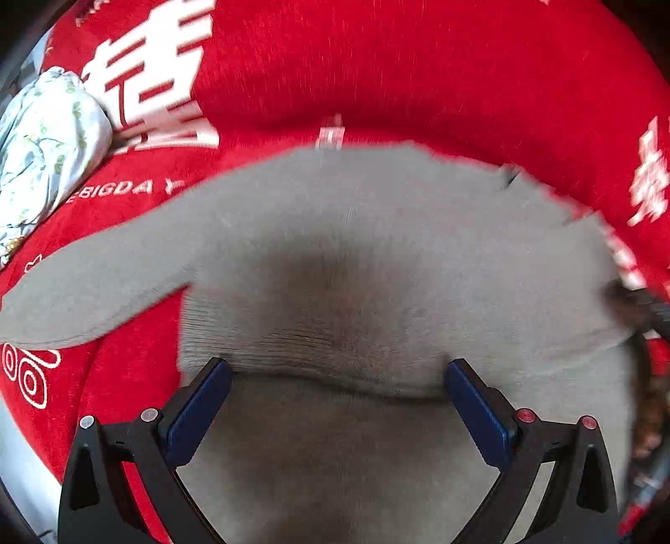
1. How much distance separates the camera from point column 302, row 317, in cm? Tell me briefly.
It's about 13.4 centimeters away.
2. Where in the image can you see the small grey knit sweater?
column 377, row 234
